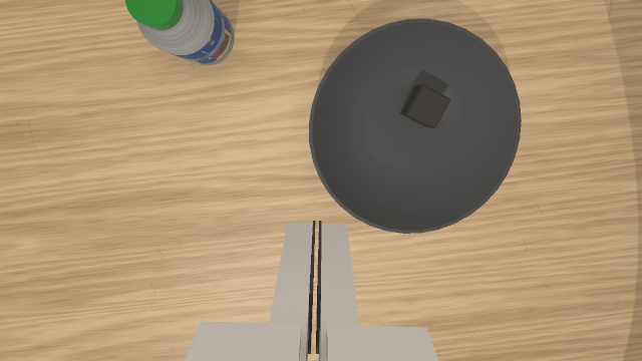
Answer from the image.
alignment move for the bottle @ (185, 28) (cm)? left: 8.9; up: 5.8
Where is the point at (246, 92) relative to my fingertips, in my own frame (cm)? left: 7.0; up: 0.2; forward: 26.4
Say the move that gets the fingers lined up with the point at (68, 277). In cm, please. left: 25.7; down: 17.7
Quick check: fingertips to the bottle @ (185, 28), along the approach axis, how far (cm)? 17.4
